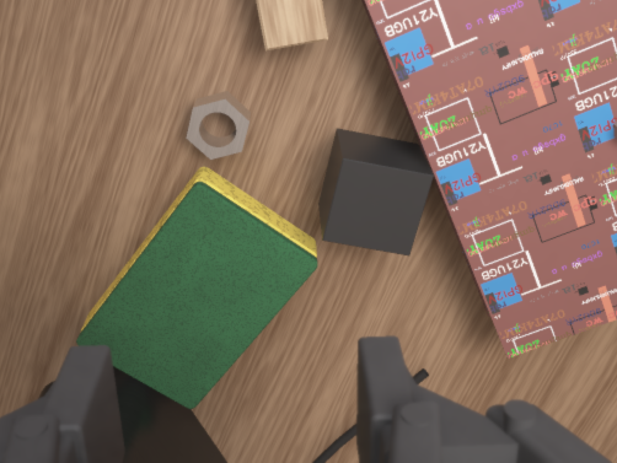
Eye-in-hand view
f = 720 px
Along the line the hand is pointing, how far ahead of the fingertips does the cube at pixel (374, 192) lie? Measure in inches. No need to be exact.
7in
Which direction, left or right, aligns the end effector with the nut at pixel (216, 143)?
Left
